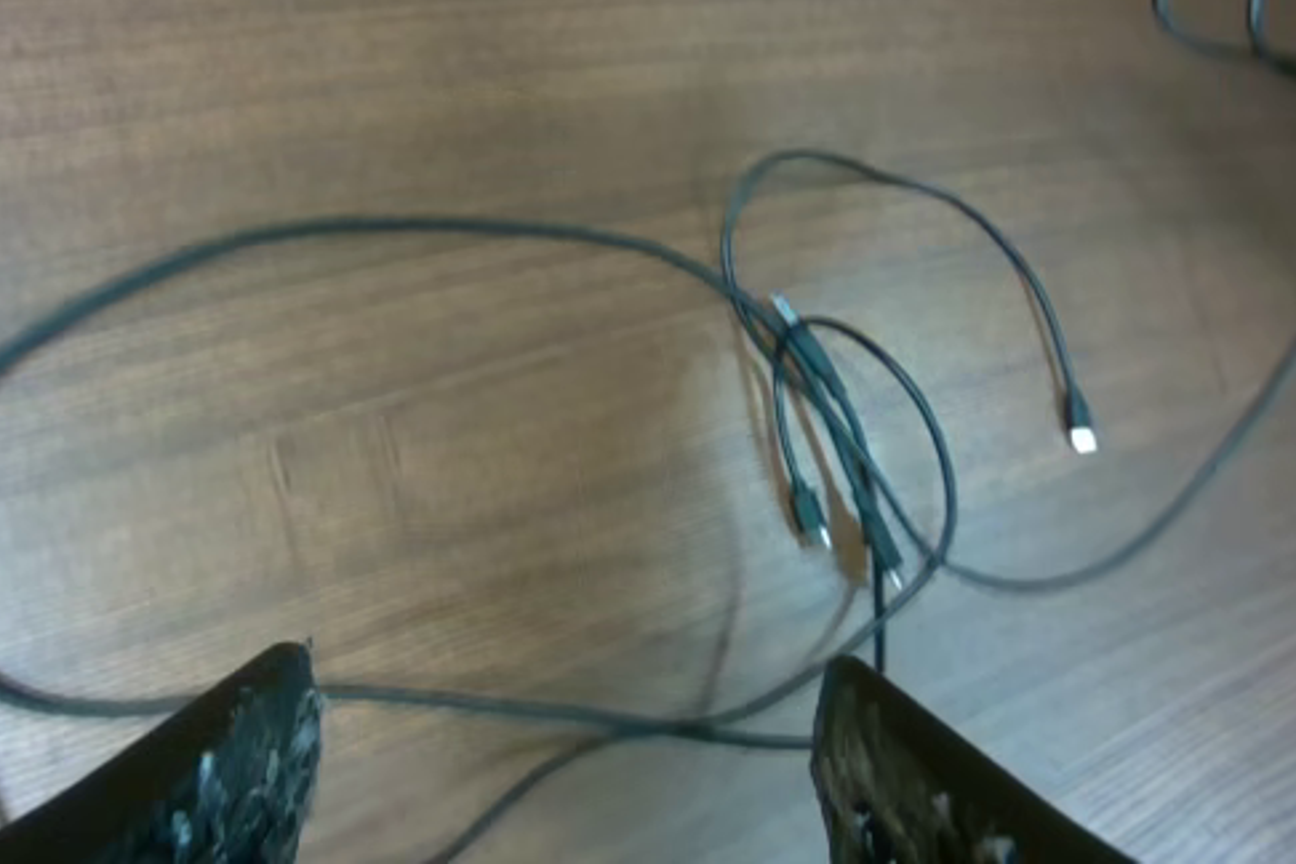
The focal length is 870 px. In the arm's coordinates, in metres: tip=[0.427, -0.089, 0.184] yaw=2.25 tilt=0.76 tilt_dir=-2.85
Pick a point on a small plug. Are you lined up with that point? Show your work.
Small plug: pixel (804, 502)
Going straight down, the gripper lands at: (363, 628)
Error right in the image ≈ 0.168 m
Error up in the image ≈ 0.048 m
Image right, in the arm's axes = (cos(yaw), sin(yaw)) = (cos(2.25), sin(2.25)) = (-0.628, 0.778)
Image up, in the arm's axes = (-sin(yaw), cos(yaw)) = (-0.778, -0.628)
Move = error right × image right + error up × image up = 0.168 × (-0.628, 0.778) + 0.048 × (-0.778, -0.628) = (-0.143, 0.101) m
New position = tip + move = (0.427, -0.089) + (-0.143, 0.101) = (0.284, 0.012) m
Length of the move = √((-0.143)² + 0.101²) = 0.175 m
Lined up (within 0.02 m)? 0.175 ≥ 0.02, so no
